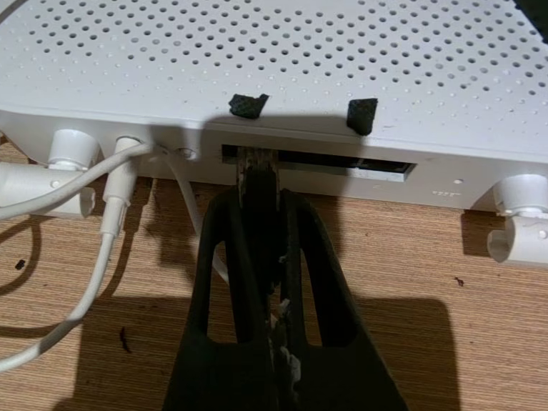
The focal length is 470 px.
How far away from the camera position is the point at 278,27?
0.14 m

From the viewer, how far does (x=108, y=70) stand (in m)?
0.13

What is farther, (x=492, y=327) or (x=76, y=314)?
(x=492, y=327)

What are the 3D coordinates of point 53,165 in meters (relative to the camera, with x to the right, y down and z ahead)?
(-0.066, -0.012, 0.132)

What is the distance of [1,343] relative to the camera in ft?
0.43

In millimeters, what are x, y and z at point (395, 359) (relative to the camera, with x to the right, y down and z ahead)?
(35, 46, 141)

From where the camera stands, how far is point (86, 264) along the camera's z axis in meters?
0.14

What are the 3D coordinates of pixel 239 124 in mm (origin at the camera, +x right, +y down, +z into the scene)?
(-10, -23, 130)

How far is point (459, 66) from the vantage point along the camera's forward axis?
14.2 centimetres

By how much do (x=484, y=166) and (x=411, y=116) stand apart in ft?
0.08

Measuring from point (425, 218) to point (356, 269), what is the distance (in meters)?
0.03

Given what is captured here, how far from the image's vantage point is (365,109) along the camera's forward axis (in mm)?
133

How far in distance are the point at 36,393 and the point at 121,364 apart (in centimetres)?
2.6

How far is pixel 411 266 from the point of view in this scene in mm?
154

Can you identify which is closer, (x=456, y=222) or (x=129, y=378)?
(x=129, y=378)

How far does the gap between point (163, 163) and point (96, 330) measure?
56mm

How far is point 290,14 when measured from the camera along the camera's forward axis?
0.14m

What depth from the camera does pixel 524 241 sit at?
13.4 centimetres

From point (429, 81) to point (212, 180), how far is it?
0.233 ft

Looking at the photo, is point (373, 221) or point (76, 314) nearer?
point (76, 314)

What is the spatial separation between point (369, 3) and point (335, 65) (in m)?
0.03
